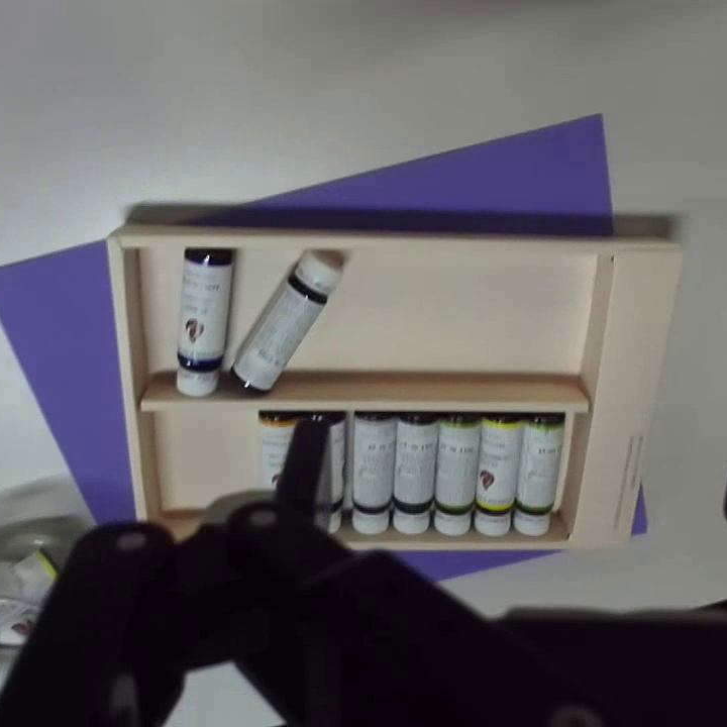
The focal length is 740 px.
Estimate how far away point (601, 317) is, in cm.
39.7
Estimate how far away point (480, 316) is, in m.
0.410
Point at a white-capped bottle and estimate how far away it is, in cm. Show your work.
Position in the image: (273, 341)
Opposite edges: (243, 387), (329, 252)
Span in pixels = sqrt((329 - 243)**2 + (387 - 252)**2) = 160 px
Actual span ~ 8.5 cm
Distance = focal length * actual span / span in pixels = 740 * 8.5 / 160 = 39.3 cm
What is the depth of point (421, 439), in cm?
41.5
